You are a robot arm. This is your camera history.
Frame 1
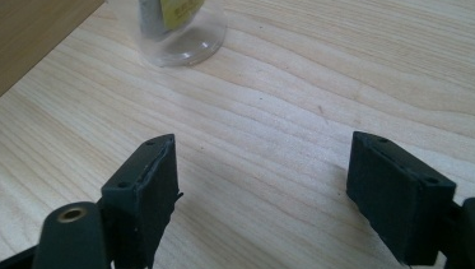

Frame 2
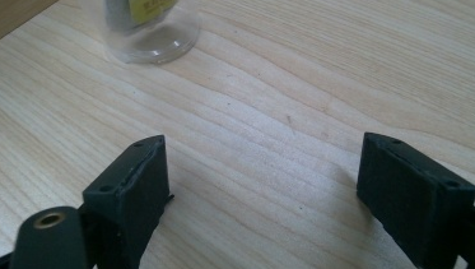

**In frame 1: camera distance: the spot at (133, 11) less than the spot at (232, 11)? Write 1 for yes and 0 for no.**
1

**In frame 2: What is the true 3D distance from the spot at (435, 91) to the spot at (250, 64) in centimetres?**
8.6 cm.

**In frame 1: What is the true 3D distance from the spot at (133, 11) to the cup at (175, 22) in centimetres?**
1.8 cm.

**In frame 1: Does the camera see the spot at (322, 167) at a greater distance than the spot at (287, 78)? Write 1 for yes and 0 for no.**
0

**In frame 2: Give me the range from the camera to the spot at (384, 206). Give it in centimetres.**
7.7 cm.

